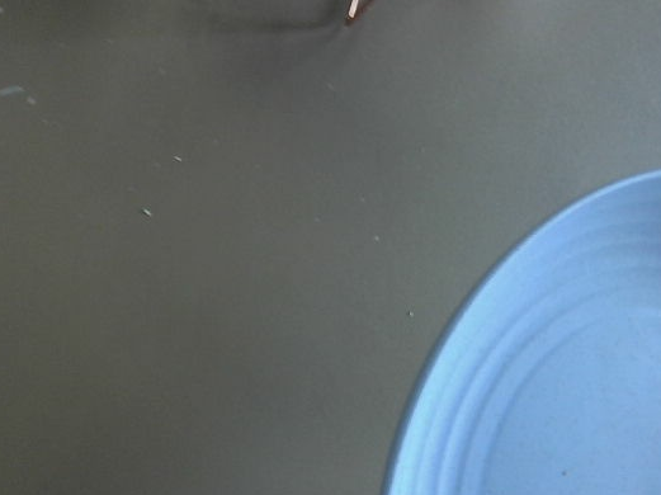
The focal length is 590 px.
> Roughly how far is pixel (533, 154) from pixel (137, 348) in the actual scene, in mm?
242 mm
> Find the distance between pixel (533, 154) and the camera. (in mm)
343 mm
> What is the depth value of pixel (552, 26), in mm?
347 mm
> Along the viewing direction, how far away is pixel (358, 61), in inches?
12.3 in
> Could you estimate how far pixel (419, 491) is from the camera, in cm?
15.6 cm
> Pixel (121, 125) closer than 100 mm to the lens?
No
